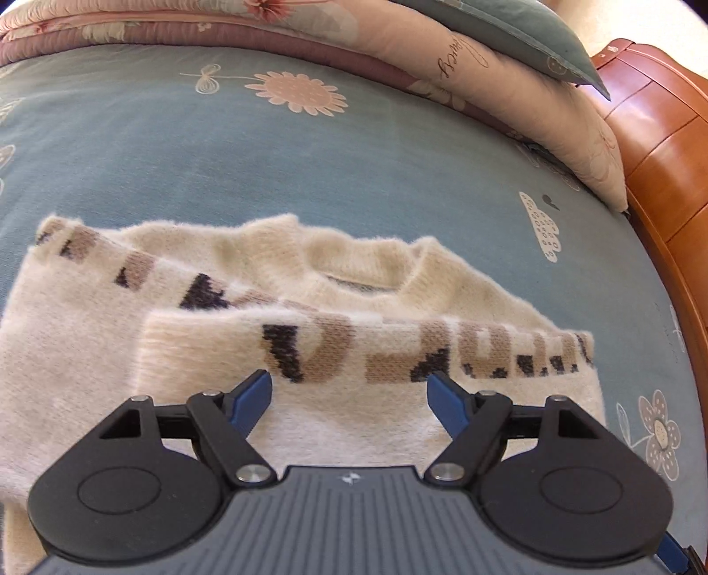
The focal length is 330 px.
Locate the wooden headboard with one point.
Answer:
[663,146]

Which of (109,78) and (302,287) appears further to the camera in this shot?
(109,78)

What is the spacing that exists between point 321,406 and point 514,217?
0.351 metres

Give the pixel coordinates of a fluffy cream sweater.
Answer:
(336, 318)

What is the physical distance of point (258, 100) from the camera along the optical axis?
0.352 m

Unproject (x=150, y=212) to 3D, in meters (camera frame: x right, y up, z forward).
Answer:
(-0.156, 0.067, 0.216)

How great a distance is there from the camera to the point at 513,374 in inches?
8.24

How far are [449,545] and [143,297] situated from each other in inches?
7.42

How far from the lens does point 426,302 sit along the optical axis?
0.766ft

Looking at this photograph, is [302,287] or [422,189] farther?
[422,189]

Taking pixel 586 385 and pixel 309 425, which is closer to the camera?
pixel 309 425

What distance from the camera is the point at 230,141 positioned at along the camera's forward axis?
289mm

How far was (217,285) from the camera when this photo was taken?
183 mm

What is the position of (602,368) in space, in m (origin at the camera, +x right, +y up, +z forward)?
(0.289, -0.080, 0.290)

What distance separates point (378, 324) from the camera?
0.187m

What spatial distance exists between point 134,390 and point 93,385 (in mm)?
34

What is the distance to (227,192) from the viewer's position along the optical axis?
0.252 meters

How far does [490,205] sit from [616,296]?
0.264m

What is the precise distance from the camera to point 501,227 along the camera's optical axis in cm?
35.4
